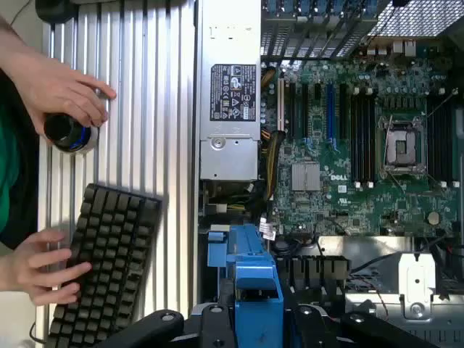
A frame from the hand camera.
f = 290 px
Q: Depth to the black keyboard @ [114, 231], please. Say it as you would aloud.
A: forty-four centimetres
